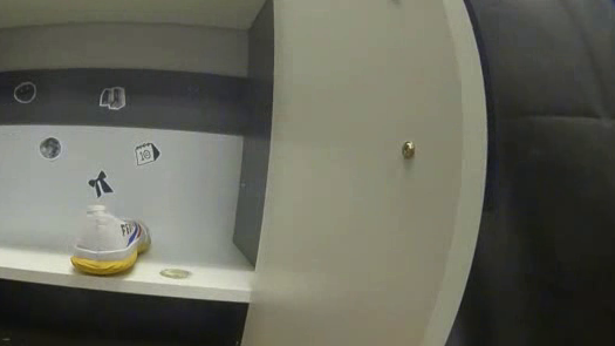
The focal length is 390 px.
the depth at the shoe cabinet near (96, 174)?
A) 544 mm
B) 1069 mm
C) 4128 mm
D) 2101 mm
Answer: A
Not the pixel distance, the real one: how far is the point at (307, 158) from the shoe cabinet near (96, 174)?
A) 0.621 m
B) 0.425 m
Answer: B
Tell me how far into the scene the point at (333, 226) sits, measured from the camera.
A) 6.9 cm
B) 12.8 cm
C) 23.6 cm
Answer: C
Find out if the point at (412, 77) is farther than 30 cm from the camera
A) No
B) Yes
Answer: A
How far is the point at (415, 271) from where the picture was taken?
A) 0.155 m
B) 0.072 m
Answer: A
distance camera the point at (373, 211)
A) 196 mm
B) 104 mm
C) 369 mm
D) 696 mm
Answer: A
